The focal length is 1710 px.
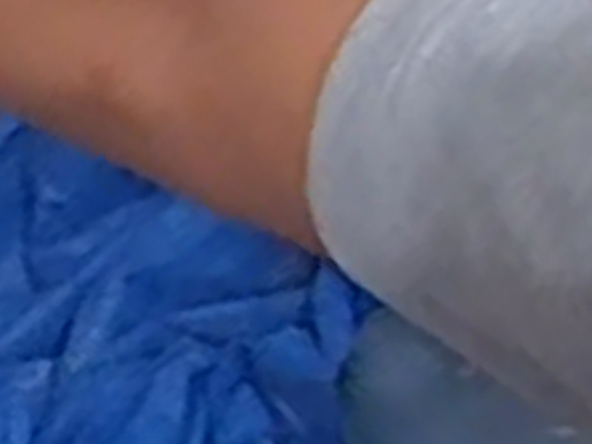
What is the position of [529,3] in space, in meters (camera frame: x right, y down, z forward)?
(0.041, -0.039, 0.314)

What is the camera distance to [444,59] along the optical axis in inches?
12.26

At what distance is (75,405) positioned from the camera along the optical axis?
970 mm

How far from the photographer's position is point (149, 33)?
1.137ft

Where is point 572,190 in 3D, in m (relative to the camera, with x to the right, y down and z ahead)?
(0.046, -0.005, 0.297)

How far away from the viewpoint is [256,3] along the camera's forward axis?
34.8cm

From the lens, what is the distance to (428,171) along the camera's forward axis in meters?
0.31

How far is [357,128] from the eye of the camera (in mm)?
318

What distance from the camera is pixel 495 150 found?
305mm

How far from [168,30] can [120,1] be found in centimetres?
1.1

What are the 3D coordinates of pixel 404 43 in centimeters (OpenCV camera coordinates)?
(1.9, -3.2, 31.5)

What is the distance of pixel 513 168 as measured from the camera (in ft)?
0.99

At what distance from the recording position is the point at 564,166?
297 millimetres
